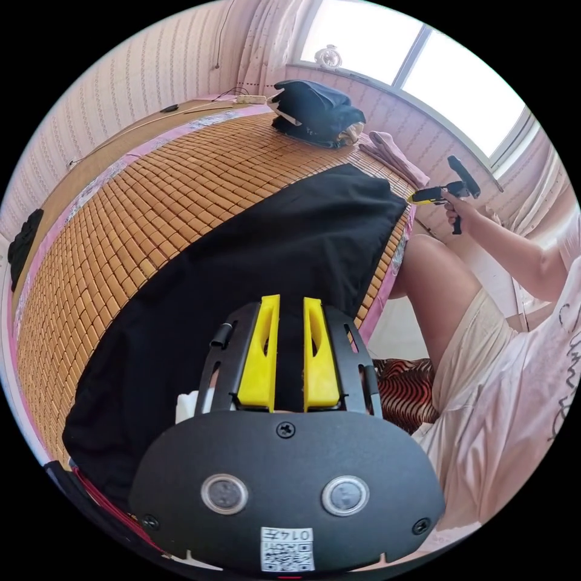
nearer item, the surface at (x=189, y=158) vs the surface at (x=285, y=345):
The surface at (x=285, y=345)
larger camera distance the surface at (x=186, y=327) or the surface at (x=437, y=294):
The surface at (x=437, y=294)
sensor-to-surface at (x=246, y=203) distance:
37.4 centimeters
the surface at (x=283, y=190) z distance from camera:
39.3 centimeters
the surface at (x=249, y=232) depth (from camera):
32.6 centimeters
